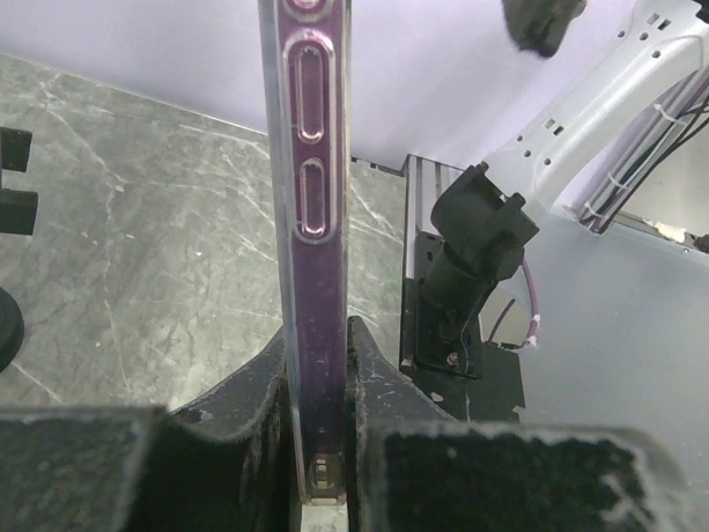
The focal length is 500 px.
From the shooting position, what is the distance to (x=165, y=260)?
18.63 inches

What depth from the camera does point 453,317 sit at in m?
0.506

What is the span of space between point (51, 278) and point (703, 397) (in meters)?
0.678

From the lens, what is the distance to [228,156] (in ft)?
2.052

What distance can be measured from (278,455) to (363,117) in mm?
685

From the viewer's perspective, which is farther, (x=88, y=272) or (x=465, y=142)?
(x=465, y=142)

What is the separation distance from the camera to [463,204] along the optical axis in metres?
0.446

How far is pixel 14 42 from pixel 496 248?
0.719 metres

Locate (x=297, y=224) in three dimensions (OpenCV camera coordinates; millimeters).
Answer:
(-8, -6, 74)

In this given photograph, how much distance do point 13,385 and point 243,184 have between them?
0.323m

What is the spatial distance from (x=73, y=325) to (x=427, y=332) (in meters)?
0.312

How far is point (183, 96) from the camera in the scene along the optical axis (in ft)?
2.373

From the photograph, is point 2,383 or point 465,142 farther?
point 465,142

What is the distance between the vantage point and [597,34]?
61.9 cm

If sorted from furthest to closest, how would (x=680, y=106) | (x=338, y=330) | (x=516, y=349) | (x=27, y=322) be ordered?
1. (x=680, y=106)
2. (x=516, y=349)
3. (x=27, y=322)
4. (x=338, y=330)

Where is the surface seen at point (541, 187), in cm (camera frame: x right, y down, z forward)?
(15.5, -6.5, 41.4)

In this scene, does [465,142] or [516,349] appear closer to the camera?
[516,349]

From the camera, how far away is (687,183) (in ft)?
3.056

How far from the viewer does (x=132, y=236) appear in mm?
483

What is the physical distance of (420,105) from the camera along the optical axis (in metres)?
0.703

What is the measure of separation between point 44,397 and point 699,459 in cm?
58.3

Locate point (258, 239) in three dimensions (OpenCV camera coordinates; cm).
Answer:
(-10.2, -2.8, 53.2)

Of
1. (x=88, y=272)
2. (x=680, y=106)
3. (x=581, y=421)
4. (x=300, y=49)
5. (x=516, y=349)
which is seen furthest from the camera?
(x=680, y=106)
